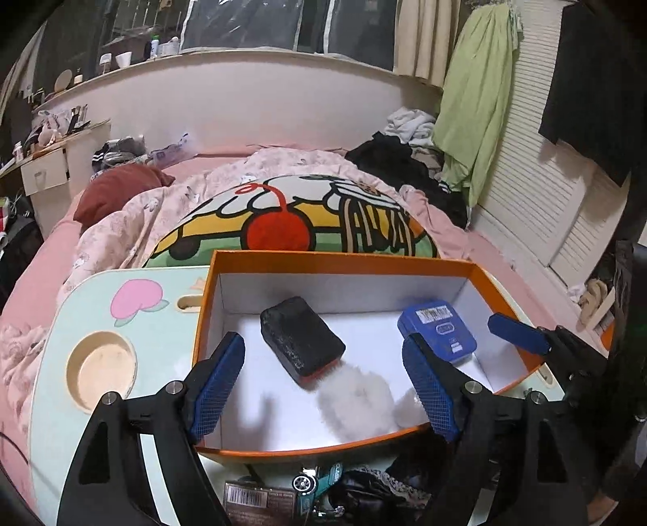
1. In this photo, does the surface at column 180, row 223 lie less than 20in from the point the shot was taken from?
Yes
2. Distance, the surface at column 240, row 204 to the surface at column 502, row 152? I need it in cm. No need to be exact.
114cm
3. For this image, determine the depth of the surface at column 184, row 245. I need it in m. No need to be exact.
0.24m
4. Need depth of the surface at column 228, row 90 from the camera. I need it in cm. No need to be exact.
93cm
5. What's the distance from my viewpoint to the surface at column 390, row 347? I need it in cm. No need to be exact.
20cm
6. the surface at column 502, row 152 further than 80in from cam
No
